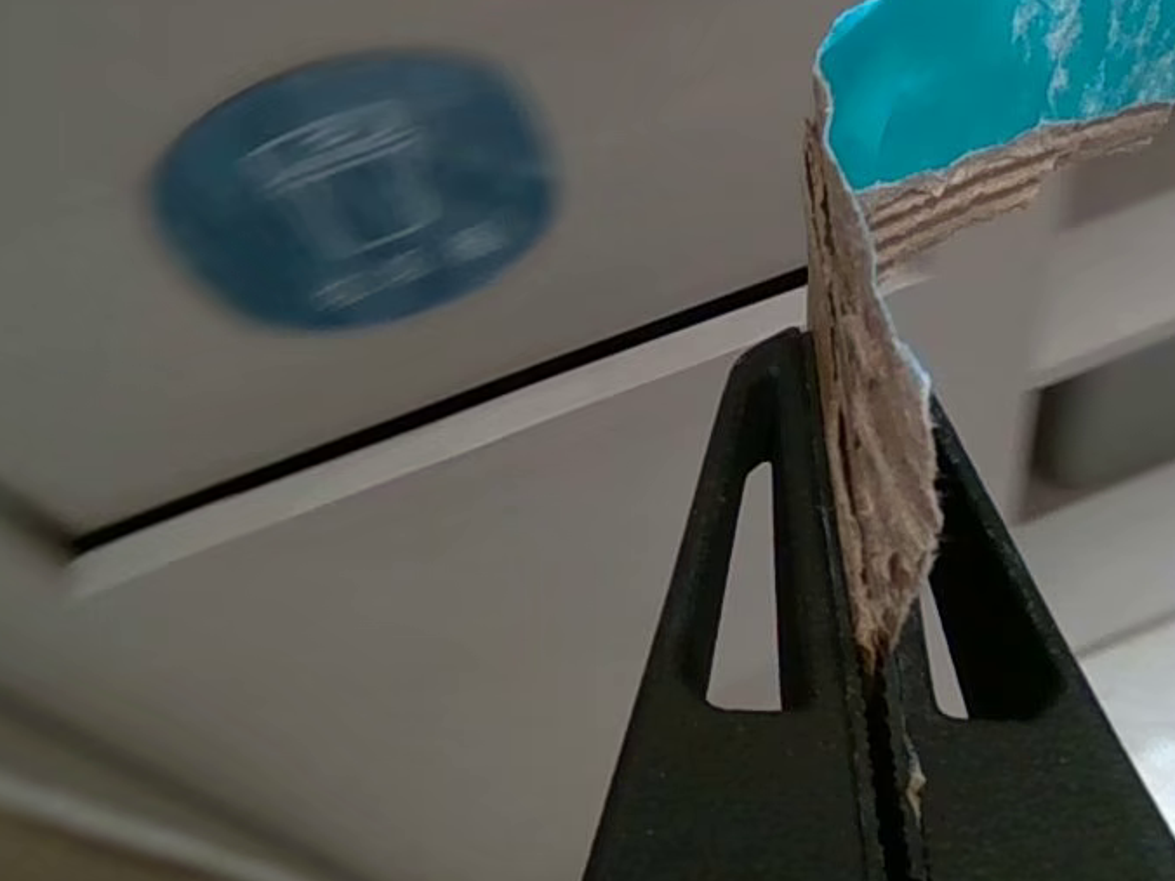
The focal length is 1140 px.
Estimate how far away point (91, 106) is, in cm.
25.5
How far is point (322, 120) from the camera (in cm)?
28.1
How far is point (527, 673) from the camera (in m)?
0.532
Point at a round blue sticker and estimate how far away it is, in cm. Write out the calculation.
Pixel: (357, 185)
Edges: (177, 254), (536, 128)
Apparent size = sqrt((536 - 177)**2 + (254 - 128)**2) = 380 px
Real size ~ 10.0 cm
Distance from the camera = focal length * real size / apparent size = 1140 * 10.0 / 380 = 30.0 cm
